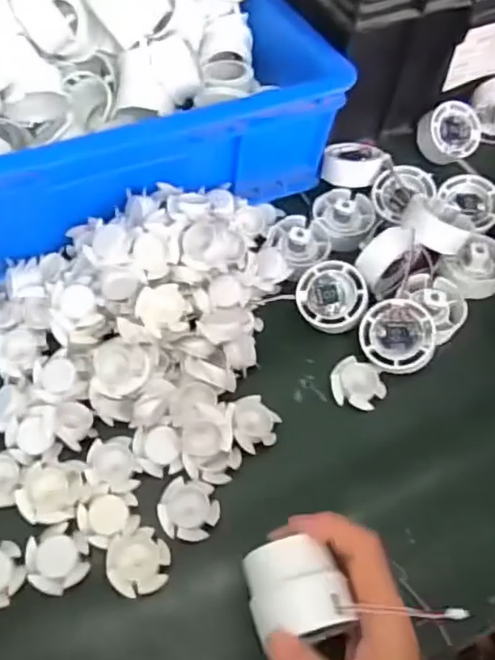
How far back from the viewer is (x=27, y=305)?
17.74 inches

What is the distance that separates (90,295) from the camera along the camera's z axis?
1.432 feet

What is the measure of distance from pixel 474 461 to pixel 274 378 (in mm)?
199

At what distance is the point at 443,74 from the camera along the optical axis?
0.576 meters

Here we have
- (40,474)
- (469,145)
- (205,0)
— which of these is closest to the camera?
(40,474)

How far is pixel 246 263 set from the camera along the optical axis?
48.2cm

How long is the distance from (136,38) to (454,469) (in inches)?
18.00

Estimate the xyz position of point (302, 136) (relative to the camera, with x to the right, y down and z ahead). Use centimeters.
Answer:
(4.6, -16.7, 51.7)

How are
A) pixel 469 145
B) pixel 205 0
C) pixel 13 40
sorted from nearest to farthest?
pixel 13 40
pixel 205 0
pixel 469 145

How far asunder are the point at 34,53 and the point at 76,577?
385mm

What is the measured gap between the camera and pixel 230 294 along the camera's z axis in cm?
47.5

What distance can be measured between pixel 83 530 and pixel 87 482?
3.2cm

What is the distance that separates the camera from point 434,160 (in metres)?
0.594

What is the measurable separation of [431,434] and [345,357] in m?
0.153

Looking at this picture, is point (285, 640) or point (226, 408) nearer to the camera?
point (285, 640)

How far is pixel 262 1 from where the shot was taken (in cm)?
54.1

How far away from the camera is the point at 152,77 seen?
0.468 metres

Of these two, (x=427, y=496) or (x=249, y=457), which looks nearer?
(x=249, y=457)

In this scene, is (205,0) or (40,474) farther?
(205,0)

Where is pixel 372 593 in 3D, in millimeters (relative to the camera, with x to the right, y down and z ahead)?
(64, 137, 321)

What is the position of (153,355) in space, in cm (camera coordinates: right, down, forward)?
(-6.8, 1.8, 42.1)

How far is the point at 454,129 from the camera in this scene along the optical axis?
23.20 inches

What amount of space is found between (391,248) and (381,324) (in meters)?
0.063
